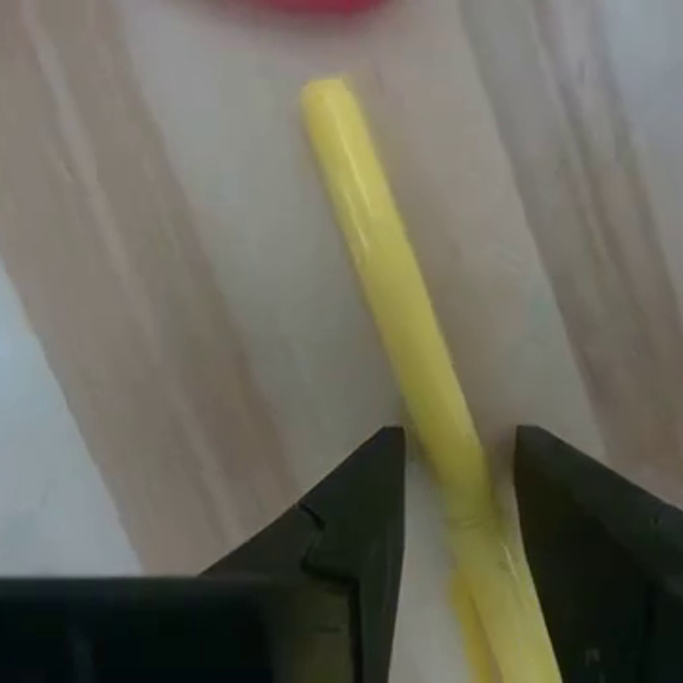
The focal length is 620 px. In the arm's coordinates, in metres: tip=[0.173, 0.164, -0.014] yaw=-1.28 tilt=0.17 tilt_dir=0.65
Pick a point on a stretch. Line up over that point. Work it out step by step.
Stretch: pixel (448, 456)
Where the gripper would land: (461, 451)
Offset right in the image ≈ -0.002 m
Offset up in the image ≈ 0.001 m
Image right, in the arm's axes = (cos(yaw), sin(yaw)) = (cos(-1.28), sin(-1.28)) = (0.287, -0.958)
Image up, in the arm's axes = (-sin(yaw), cos(yaw)) = (0.958, 0.287)
Move = offset right * image right + offset up * image up = -0.002 * (0.287, -0.958) + 0.001 * (0.958, 0.287) = (0.000, 0.002) m
Goal = tip + move = (0.173, 0.164) + (0.000, 0.002) = (0.173, 0.166) m
Distance to move = sqrt(0.000^2 + 0.002^2) = 0.002 m
Lined up before the move (within 0.02 m)? 0.002 < 0.02, so yes
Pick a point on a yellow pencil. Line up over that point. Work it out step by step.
Yellow pencil: pixel (384, 249)
Where the gripper would land: (461, 451)
Offset right in the image ≈ -0.013 m
Offset up in the image ≈ 0.035 m
Image right, in the arm's axes = (cos(yaw), sin(yaw)) = (cos(-1.28), sin(-1.28)) = (0.287, -0.958)
Image up, in the arm's axes = (-sin(yaw), cos(yaw)) = (0.958, 0.287)
Move = offset right * image right + offset up * image up = -0.013 * (0.287, -0.958) + 0.035 * (0.958, 0.287) = (0.030, 0.022) m
Goal = tip + move = (0.173, 0.164) + (0.030, 0.022) = (0.203, 0.186) m
Distance to move = sqrt(0.030^2 + 0.022^2) = 0.037 m
Lined up before the move (within 0.02 m)? 0.037 >= 0.02, so no
